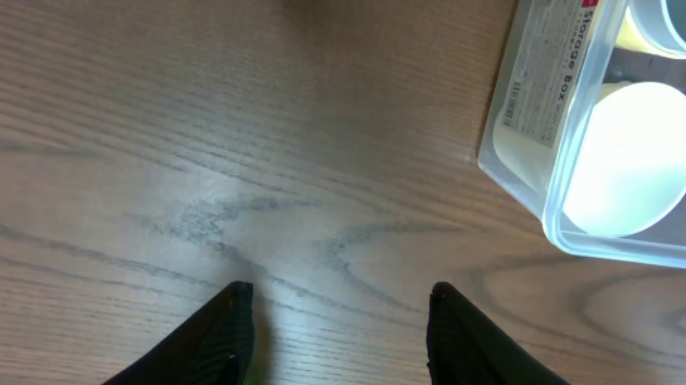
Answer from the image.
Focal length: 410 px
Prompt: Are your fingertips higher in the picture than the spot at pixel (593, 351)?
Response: yes

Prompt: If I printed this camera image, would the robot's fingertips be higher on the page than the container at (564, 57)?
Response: no

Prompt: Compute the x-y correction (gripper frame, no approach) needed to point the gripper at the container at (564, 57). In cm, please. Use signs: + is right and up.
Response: [11.0, 3.3]

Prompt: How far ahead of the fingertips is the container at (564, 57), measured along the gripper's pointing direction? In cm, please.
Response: 12.5

